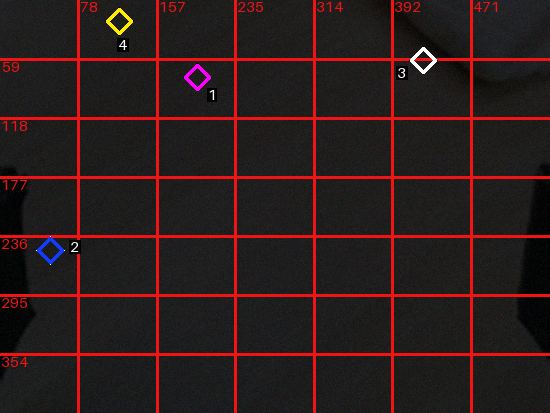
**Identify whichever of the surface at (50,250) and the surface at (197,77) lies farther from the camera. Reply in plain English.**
Of the surface at (50,250) and the surface at (197,77), the one farther from the camera is the surface at (197,77).

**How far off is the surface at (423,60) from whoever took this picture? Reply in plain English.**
The distance from the camera to the surface at (423,60) comes out to 205 mm.

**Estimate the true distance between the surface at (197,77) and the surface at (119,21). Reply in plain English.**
Measured point to point, the surface at (197,77) and the surface at (119,21) are 28 mm apart.

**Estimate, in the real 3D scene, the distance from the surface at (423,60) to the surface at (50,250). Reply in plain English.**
The real-world distance between the surface at (423,60) and the surface at (50,250) is approximately 118 mm.

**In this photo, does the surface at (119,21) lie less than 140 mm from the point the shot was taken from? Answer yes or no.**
no

